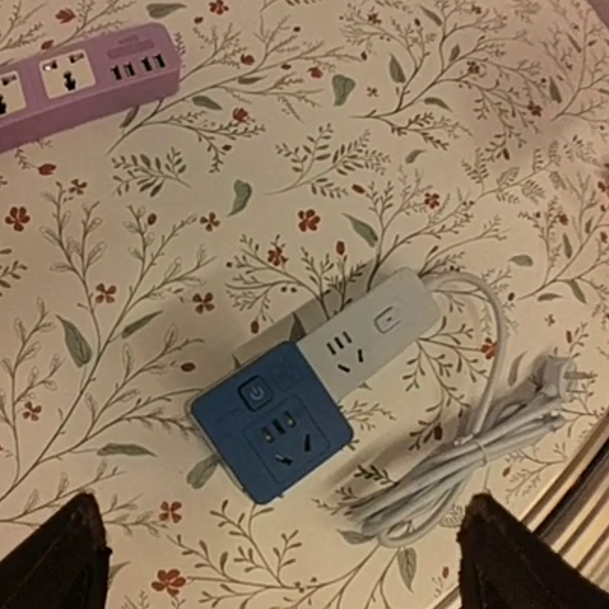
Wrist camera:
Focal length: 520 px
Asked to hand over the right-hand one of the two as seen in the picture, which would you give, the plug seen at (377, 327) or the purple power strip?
the plug
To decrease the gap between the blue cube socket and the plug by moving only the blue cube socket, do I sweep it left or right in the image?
right
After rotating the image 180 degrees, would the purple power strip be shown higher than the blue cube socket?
no
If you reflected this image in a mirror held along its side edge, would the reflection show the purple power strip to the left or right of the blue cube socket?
right
